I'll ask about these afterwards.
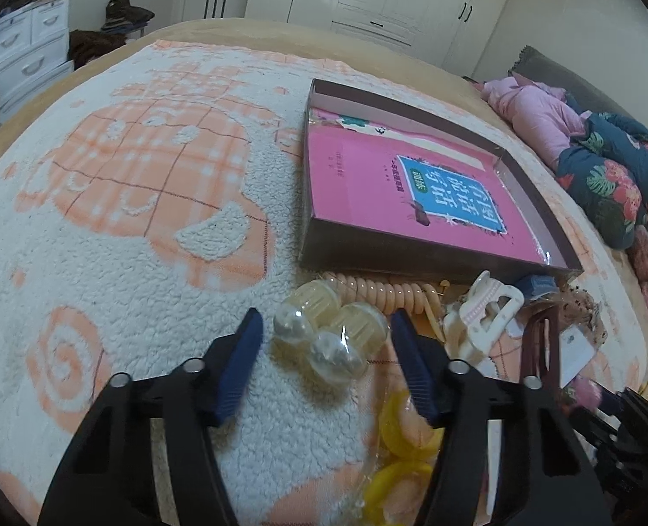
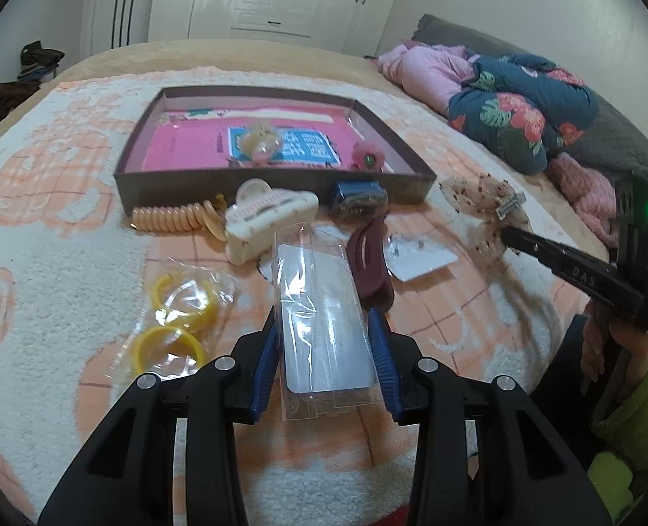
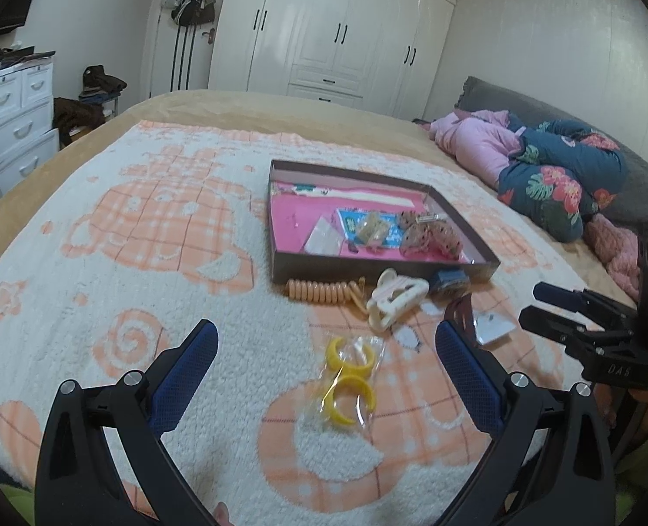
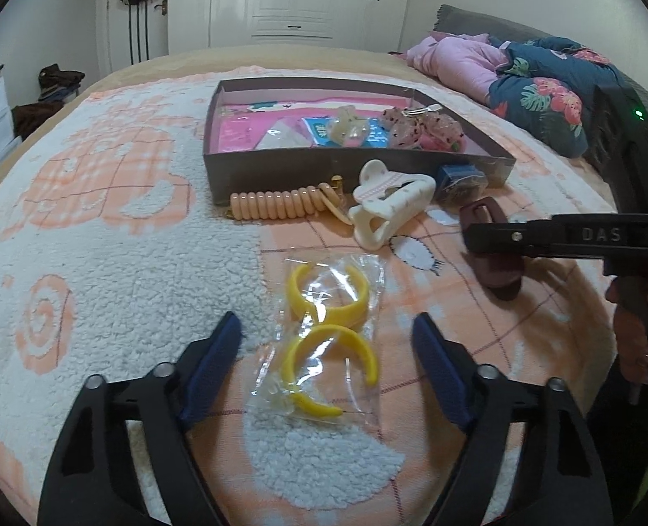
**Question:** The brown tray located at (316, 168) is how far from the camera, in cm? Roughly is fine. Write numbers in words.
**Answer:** Seventeen centimetres.

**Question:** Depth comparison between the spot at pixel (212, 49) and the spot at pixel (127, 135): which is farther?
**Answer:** The spot at pixel (212, 49).

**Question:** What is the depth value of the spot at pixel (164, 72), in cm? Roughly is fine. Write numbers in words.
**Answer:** Fifty-two centimetres.

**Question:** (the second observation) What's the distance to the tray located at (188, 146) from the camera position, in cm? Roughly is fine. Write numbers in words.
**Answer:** Twenty-four centimetres.

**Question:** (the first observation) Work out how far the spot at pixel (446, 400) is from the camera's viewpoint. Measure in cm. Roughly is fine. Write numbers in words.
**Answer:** Seven centimetres.

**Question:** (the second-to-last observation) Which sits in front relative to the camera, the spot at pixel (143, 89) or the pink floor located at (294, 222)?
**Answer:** The pink floor located at (294, 222).

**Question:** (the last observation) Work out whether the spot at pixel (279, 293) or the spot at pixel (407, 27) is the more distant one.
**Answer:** The spot at pixel (407, 27).

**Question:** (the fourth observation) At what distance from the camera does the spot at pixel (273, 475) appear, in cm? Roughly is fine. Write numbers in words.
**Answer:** Seven centimetres.

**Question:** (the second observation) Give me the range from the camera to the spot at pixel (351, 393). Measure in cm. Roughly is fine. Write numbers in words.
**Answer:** Ten centimetres.

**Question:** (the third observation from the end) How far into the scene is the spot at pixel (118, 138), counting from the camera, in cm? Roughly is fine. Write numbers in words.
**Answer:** Twenty-two centimetres.

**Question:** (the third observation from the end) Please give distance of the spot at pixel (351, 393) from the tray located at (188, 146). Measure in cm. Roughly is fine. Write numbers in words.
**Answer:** Twenty-eight centimetres.

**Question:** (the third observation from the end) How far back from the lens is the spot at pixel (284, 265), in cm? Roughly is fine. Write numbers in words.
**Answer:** Thirteen centimetres.

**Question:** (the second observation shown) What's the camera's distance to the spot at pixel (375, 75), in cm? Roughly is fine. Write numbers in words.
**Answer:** One hundred four centimetres.

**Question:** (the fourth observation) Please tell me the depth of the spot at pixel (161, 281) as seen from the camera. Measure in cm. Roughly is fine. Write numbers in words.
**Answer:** Twelve centimetres.

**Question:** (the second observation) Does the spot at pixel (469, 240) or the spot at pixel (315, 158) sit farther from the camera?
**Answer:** The spot at pixel (315, 158).

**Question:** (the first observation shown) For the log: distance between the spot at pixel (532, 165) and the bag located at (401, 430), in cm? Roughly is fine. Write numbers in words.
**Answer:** Sixty-seven centimetres.

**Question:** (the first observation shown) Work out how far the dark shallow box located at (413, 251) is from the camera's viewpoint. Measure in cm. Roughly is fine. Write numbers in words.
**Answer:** Fourteen centimetres.

